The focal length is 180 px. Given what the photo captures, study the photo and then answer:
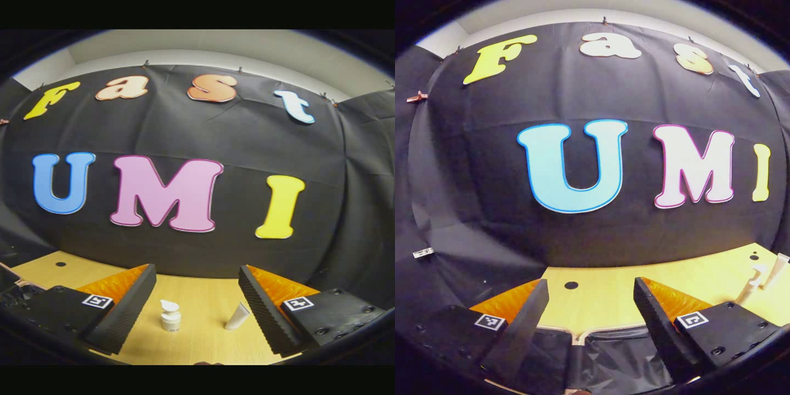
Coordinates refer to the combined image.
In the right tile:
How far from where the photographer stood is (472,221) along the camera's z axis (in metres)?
0.576

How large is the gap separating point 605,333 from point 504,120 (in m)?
0.782

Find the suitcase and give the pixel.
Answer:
(611, 356)

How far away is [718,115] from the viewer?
0.512 m

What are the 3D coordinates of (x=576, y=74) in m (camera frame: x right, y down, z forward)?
(-0.055, -0.489, 0.476)

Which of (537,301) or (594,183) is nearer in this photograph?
(537,301)

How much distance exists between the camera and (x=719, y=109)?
0.508 meters

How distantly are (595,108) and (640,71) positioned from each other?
277 mm

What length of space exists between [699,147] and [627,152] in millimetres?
277

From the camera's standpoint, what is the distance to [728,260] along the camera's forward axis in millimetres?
645

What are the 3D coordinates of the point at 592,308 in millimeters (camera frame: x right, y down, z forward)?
(0, 421, 491)

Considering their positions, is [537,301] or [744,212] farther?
[744,212]

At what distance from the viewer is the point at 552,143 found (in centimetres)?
51.4

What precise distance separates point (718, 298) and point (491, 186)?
940mm

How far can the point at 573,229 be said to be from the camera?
631mm

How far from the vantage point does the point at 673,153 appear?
0.536m

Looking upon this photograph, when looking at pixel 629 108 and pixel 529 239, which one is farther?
pixel 529 239

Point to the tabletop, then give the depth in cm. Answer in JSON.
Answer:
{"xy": [606, 299], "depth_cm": 53.6}

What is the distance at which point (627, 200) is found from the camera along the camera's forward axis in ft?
1.910
